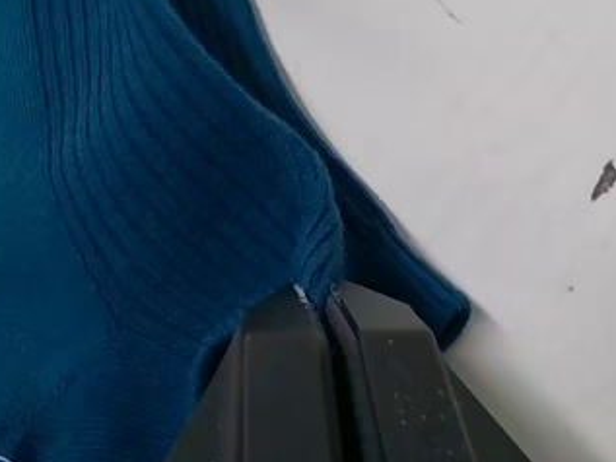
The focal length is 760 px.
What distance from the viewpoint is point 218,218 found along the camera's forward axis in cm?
12.9

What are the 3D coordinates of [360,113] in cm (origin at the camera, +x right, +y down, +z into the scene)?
(0.9, -2.1, 13.9)

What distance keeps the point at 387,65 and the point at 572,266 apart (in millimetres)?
51

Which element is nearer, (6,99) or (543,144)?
(543,144)

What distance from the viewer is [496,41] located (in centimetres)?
13.6

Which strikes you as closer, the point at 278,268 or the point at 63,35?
the point at 278,268

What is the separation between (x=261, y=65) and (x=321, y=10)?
0.017 meters

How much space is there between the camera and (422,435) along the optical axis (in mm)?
65

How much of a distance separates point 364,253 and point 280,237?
1.4 centimetres

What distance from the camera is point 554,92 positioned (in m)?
0.128

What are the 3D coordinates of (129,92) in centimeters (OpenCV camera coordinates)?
(-3.5, -2.7, 14.6)

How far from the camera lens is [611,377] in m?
0.108

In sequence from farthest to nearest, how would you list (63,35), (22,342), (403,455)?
(63,35)
(22,342)
(403,455)

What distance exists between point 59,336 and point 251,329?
0.070 meters

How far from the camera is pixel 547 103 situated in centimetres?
12.8

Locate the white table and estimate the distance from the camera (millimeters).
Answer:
[566,20], 133 millimeters

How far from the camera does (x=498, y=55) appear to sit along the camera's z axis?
13.5cm

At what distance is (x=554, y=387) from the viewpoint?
0.110 meters
